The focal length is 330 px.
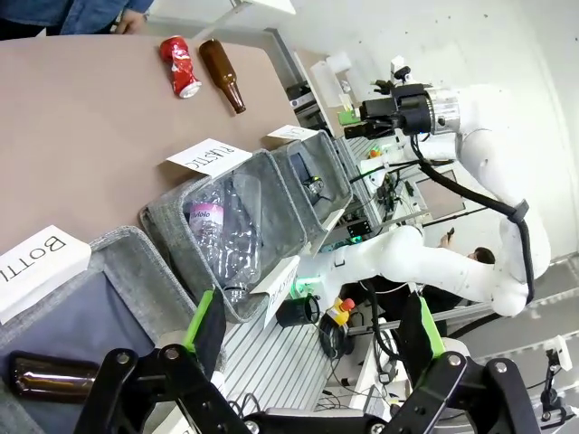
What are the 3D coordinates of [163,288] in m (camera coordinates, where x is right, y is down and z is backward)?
(-0.169, 0.071, -0.390)

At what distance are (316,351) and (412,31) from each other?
2.676m

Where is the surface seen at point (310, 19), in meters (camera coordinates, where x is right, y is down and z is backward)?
(0.133, -1.944, -2.532)

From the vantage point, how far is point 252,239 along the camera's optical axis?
652 mm

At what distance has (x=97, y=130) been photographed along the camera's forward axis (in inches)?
16.00

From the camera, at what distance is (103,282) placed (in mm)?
389

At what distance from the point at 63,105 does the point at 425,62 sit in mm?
2856

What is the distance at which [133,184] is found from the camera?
1.500 ft

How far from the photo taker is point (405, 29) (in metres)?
2.344

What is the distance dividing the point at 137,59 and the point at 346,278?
0.791m

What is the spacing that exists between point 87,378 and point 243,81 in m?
0.743

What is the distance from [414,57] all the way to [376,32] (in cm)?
40.1

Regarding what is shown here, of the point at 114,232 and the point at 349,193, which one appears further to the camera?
the point at 349,193

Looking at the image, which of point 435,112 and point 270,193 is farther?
point 270,193

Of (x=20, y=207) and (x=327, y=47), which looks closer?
(x=20, y=207)

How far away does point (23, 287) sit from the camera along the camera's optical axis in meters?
0.237

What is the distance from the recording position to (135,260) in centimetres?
38.7

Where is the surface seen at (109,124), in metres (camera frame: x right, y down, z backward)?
(-0.286, -0.167, -0.425)

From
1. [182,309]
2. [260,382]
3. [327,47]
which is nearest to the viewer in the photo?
[182,309]

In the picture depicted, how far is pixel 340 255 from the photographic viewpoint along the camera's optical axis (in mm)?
969

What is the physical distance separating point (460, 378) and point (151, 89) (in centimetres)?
60.0

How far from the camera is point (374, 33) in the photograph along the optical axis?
2452 mm

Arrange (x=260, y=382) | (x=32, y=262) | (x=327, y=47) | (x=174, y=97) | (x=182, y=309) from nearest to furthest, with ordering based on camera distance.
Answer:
(x=32, y=262) < (x=182, y=309) < (x=174, y=97) < (x=260, y=382) < (x=327, y=47)
